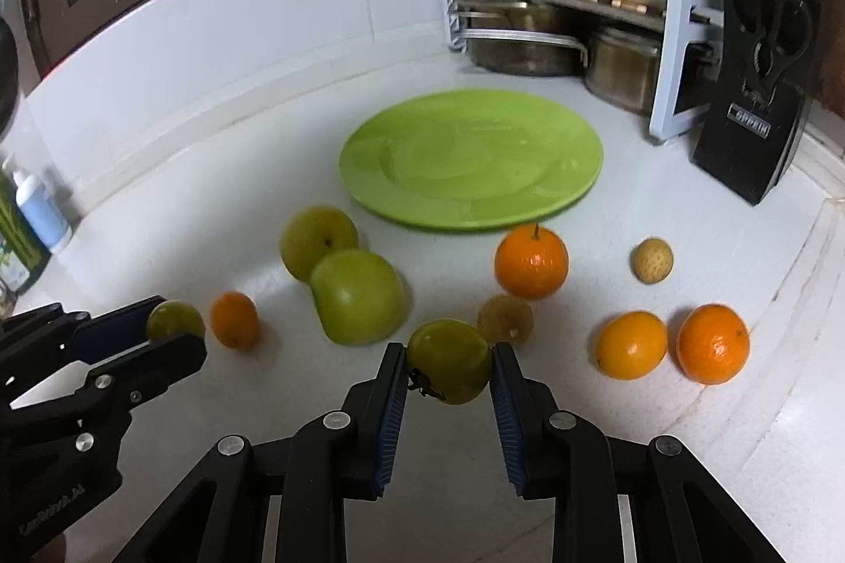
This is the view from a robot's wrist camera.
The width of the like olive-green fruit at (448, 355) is 2.5 centimetres.
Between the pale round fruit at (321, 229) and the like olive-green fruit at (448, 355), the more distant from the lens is the pale round fruit.
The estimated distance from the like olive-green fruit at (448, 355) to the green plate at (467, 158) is 21.8 centimetres.
